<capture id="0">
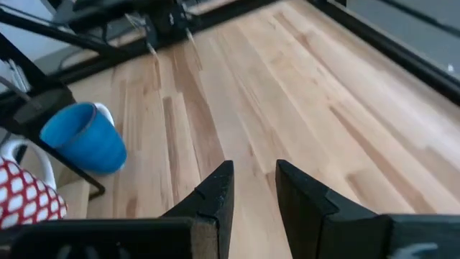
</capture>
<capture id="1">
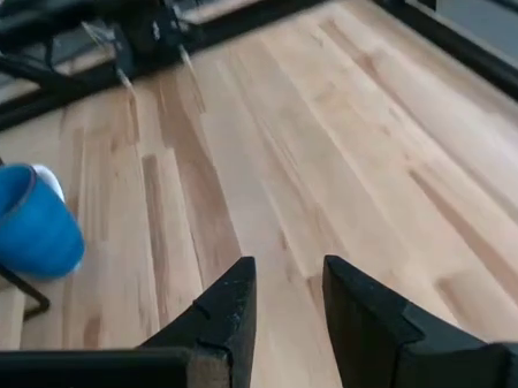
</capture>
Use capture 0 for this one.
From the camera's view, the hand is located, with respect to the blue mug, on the right.
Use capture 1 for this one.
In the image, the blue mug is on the left.
